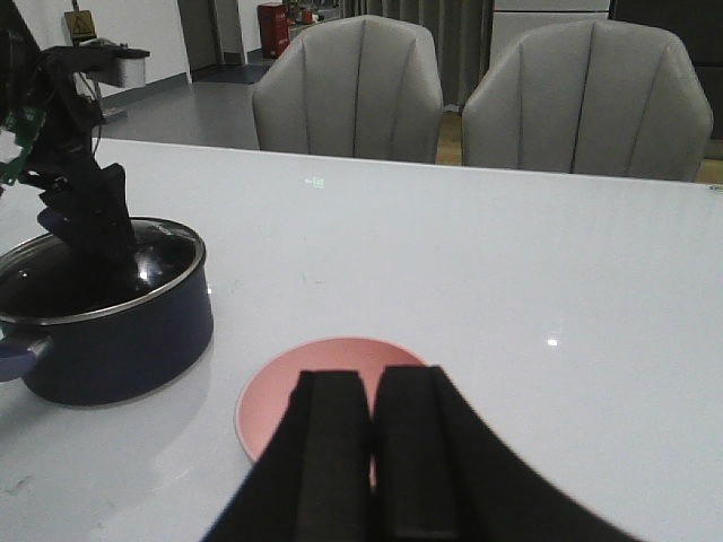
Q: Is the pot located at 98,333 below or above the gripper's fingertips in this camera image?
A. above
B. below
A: A
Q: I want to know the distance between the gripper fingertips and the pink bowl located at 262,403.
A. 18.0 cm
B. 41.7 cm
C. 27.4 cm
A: C
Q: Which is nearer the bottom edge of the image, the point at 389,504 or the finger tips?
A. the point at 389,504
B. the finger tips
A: A
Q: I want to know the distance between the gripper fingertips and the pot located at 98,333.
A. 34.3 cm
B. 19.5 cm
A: A
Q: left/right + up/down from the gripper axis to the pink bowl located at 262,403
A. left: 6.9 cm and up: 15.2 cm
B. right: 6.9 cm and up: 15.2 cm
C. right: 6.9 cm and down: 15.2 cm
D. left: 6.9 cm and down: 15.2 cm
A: D
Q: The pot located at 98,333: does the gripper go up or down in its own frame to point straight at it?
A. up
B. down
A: B
